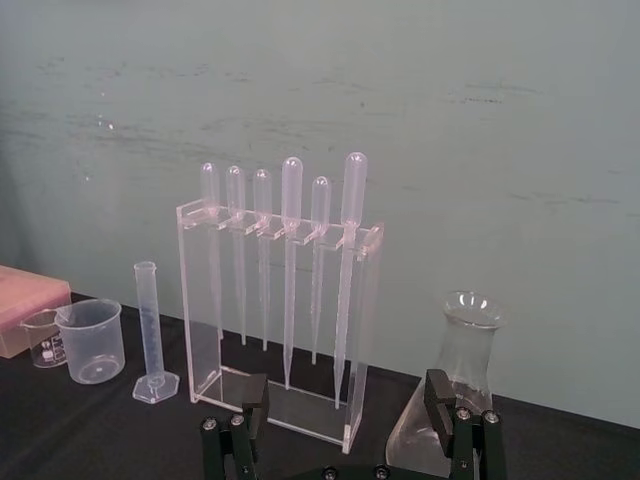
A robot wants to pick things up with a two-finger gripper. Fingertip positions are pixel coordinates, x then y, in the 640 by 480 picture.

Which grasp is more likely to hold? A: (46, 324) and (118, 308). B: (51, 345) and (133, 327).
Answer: B

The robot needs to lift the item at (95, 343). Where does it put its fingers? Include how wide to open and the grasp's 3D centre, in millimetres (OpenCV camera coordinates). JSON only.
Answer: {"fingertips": [[48, 349], [136, 327]], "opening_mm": 77, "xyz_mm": [-228, 91, 388]}

